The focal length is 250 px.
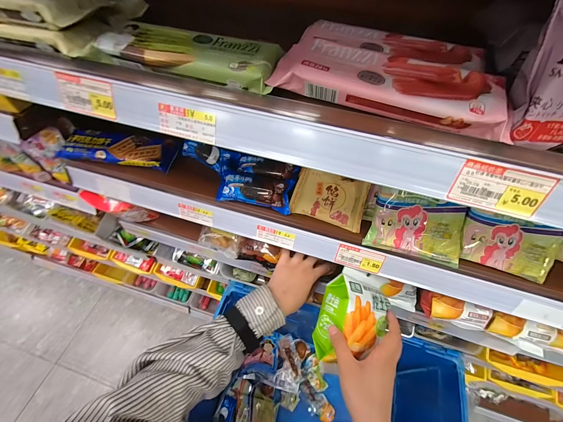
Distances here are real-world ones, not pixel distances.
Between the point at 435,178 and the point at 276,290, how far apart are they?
11.52 inches

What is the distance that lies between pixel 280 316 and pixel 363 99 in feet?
1.038

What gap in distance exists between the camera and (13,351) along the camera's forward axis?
3.763ft

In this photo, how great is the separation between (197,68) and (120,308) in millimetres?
1421

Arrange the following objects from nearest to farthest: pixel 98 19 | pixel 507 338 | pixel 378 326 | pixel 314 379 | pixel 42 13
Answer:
pixel 42 13
pixel 98 19
pixel 378 326
pixel 507 338
pixel 314 379

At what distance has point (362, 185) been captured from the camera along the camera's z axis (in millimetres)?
382

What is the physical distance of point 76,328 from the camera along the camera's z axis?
1209 mm

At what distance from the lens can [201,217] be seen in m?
0.432

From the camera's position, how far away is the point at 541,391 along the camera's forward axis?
713 millimetres

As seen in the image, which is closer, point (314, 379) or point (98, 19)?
point (98, 19)

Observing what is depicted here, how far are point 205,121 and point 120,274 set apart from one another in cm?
129.4

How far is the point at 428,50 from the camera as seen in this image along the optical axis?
0.847ft

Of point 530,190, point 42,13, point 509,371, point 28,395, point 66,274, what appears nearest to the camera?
point 530,190

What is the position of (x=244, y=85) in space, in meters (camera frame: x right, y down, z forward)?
(-0.035, -0.119, 0.240)

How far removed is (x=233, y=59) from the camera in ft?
0.774

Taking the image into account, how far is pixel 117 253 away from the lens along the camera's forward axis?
91.5 cm

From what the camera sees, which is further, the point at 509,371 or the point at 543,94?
the point at 509,371

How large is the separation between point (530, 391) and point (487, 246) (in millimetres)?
715

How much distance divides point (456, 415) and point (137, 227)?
818mm

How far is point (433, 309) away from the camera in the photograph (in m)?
0.454

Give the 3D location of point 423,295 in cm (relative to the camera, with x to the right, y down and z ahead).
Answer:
(27.3, 16.2, 48.4)

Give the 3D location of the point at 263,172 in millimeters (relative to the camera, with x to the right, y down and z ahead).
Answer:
(-30, -63, 411)

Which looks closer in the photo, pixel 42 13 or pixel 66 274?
pixel 42 13
